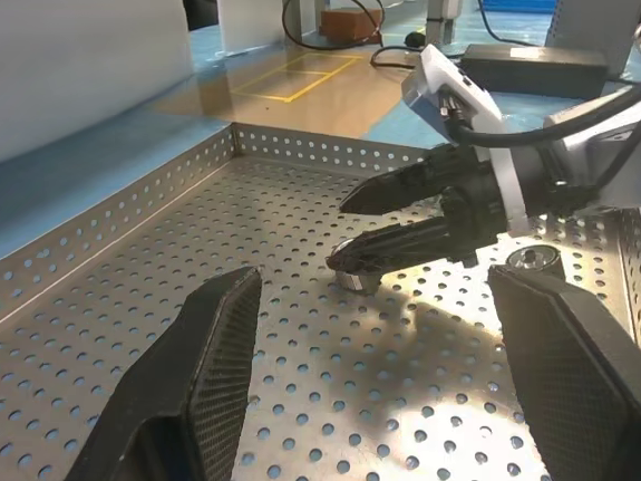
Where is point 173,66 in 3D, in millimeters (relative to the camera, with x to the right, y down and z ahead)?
(-240, -285, 719)

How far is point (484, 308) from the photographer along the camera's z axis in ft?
0.924

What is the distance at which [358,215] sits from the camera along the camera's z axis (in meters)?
0.383

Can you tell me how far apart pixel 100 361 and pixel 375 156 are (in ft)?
0.963

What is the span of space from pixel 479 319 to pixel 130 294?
240 millimetres

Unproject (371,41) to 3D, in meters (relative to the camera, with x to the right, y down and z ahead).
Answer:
(0.114, -0.440, 0.968)

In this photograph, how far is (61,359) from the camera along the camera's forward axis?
268mm

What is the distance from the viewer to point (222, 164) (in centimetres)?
48.2

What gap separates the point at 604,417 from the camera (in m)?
0.062

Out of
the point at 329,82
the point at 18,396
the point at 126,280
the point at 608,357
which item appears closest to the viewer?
the point at 608,357

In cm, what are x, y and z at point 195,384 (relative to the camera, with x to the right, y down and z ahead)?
(-1.8, 2.1, 6.3)

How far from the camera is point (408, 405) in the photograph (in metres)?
0.226

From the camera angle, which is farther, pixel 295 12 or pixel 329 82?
pixel 295 12

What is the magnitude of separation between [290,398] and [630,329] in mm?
207

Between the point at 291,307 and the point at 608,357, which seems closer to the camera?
the point at 608,357

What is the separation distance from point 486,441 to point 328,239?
0.193 m

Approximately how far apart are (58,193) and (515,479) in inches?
17.85

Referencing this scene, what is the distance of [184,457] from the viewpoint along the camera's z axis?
6.2cm

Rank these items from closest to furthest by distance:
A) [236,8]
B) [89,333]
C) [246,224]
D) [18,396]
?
[18,396], [89,333], [246,224], [236,8]

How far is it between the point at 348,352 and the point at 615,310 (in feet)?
0.568

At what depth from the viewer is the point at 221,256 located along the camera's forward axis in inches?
13.65

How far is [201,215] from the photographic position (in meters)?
0.398

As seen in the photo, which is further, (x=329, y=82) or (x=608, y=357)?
(x=329, y=82)
